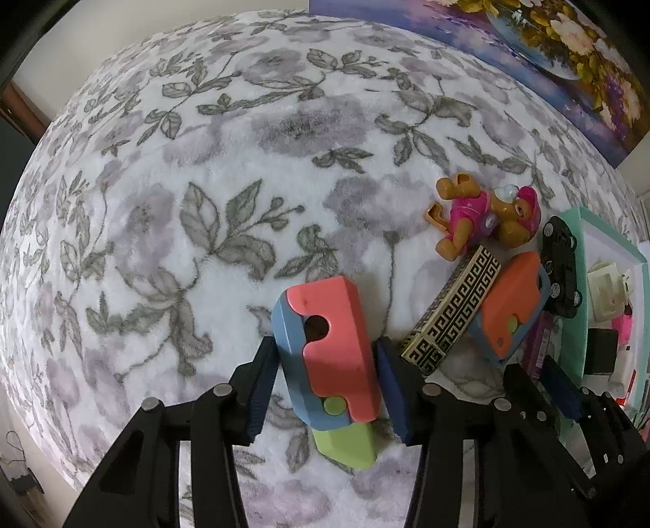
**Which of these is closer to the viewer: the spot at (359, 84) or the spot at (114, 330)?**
That would be the spot at (114, 330).

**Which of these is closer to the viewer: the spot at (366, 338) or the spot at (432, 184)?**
That would be the spot at (366, 338).

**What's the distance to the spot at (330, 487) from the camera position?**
The depth is 11 cm.

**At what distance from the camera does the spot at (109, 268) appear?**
About 13 cm from the camera.

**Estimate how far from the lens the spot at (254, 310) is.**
It's 13 cm away.

